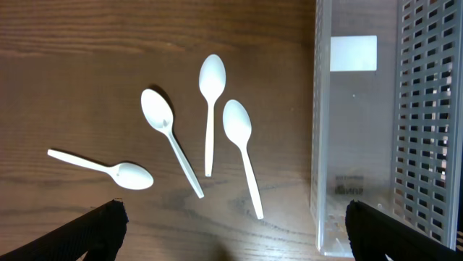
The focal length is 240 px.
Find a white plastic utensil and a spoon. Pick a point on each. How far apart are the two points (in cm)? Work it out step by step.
White plastic utensil: at (213, 77), depth ≈ 32.1 cm
Spoon: at (236, 122), depth ≈ 32.3 cm
Gap in the image plane ≈ 6.9 cm
Depth gap = 32.3 - 32.1 = 0.2 cm
Distance = √(gap in the image plane² + depth gap²) = √(6.9² + 0.2²) = 6.9 cm
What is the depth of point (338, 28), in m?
0.306
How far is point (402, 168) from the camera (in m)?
0.289
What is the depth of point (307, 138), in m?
0.317
